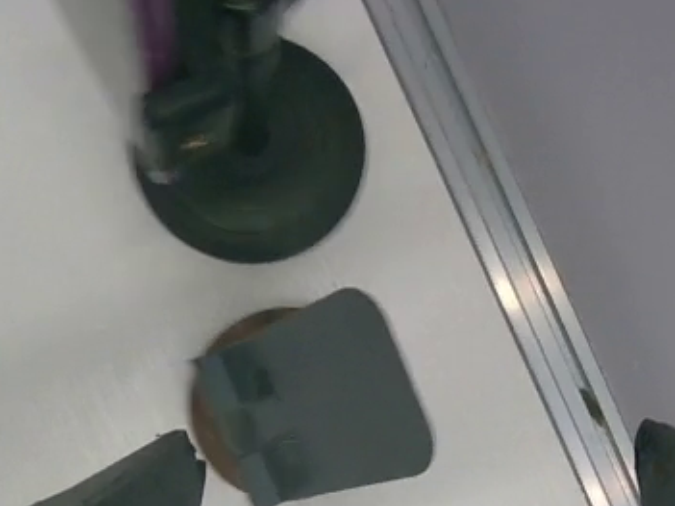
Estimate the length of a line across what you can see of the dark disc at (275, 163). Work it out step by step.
Actual size ≈ 10.5 cm
Edge pixels: (186, 241), (350, 98)
Size in pixels = sqrt((350 - 186)^2 + (241 - 98)^2) = 218 px
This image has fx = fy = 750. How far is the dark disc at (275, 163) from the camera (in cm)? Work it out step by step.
Distance = focal length * actual size / size in pixels = 750 * 10.5 / 218 = 36.1 cm
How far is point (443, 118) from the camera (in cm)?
41.1
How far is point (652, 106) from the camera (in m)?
0.304
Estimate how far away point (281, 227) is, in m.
0.359
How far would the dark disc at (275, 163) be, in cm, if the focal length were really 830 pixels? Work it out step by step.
Distance = focal length * actual size / size in pixels = 830 * 10.5 / 218 = 40.0 cm
